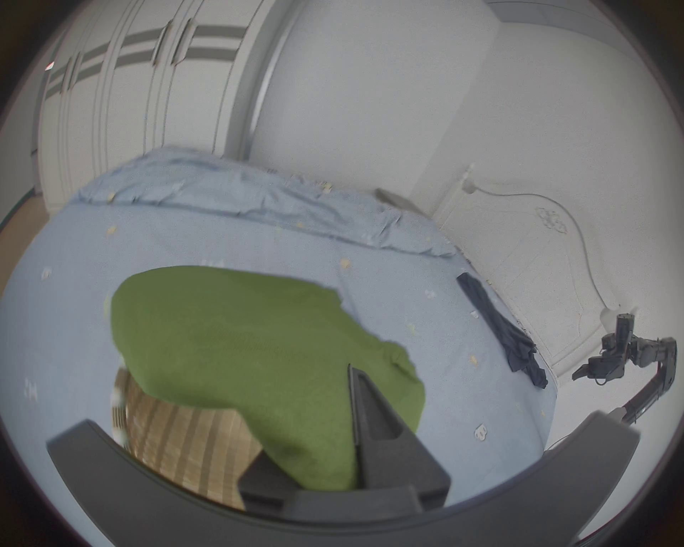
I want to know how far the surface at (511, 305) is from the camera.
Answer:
84.6 cm
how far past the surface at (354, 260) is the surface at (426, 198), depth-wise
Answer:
106.0 cm
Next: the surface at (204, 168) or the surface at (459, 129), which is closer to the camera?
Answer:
the surface at (204, 168)
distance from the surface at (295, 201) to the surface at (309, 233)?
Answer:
11.7 cm
